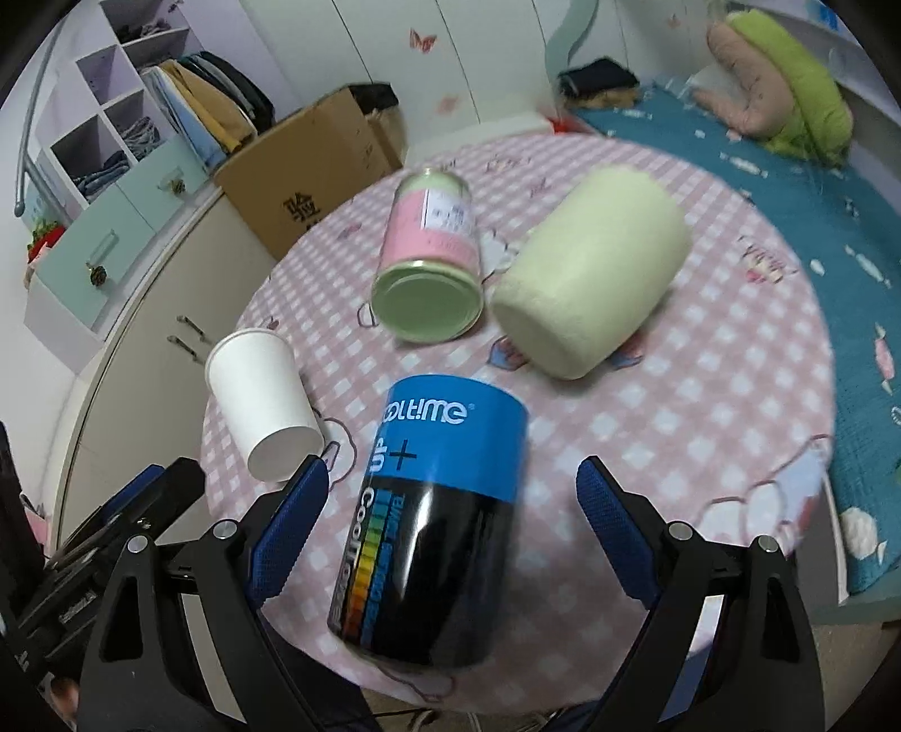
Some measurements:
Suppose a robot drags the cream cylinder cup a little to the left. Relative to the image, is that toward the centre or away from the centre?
toward the centre

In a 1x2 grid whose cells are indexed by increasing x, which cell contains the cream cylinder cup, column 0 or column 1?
column 1

